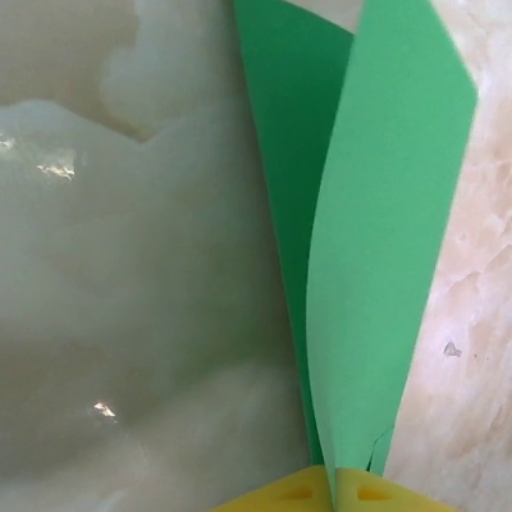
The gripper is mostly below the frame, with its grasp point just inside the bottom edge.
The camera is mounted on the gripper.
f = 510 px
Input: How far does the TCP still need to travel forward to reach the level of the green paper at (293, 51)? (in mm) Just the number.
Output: 42
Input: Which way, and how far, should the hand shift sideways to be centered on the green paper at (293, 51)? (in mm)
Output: left 9
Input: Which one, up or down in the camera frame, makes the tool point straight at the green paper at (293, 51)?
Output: up
